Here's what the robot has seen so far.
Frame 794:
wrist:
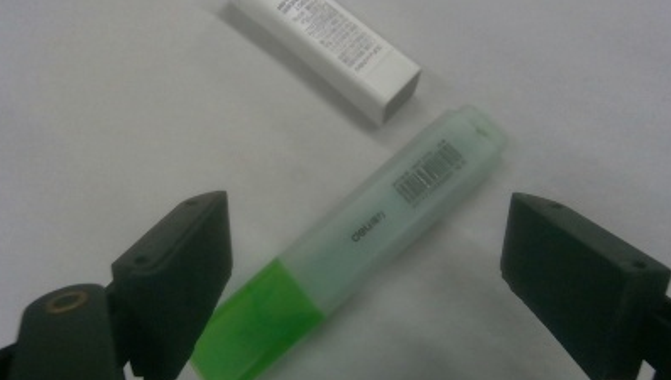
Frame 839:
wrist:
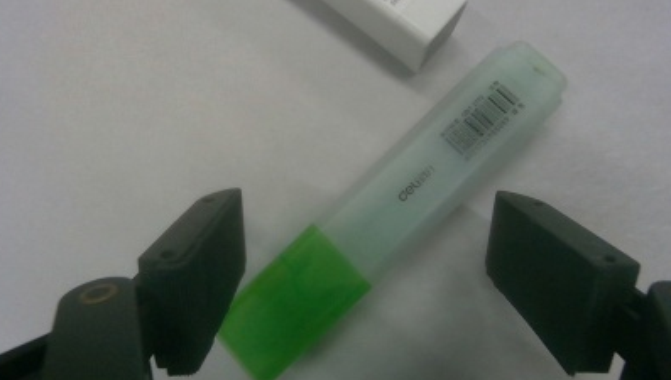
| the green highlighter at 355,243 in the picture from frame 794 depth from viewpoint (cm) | 11.0 |
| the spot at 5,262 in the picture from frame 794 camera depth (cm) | 13.6 |
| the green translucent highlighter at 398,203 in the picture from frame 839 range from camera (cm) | 9.8 |
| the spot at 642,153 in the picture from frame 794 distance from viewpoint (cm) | 12.6 |
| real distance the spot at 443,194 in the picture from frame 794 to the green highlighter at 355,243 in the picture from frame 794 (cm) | 3.1 |
